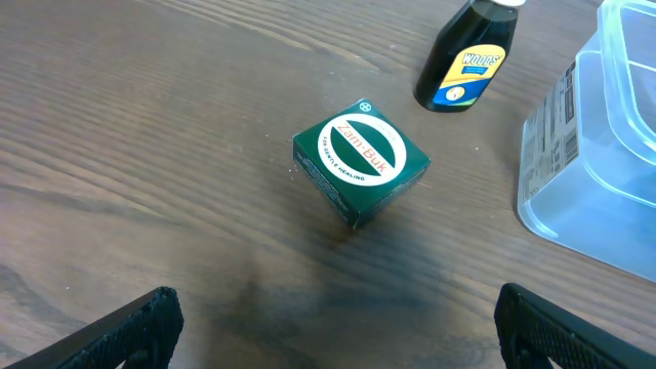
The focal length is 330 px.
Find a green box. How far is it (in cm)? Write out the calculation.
Pixel: (358, 159)
Opposite edges: (327, 118), (393, 197)
Apparent size = √((393 − 327)² + (197 − 118)²) = 103 px
Physical size ≈ 6.6 cm
Distance = focal length × physical size ÷ apparent size = 330 × 6.6 ÷ 103 = 21.1 cm
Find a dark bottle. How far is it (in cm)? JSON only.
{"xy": [462, 62], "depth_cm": 22.8}
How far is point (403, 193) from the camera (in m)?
0.227
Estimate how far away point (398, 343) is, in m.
0.178
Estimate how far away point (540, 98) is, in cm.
29.6
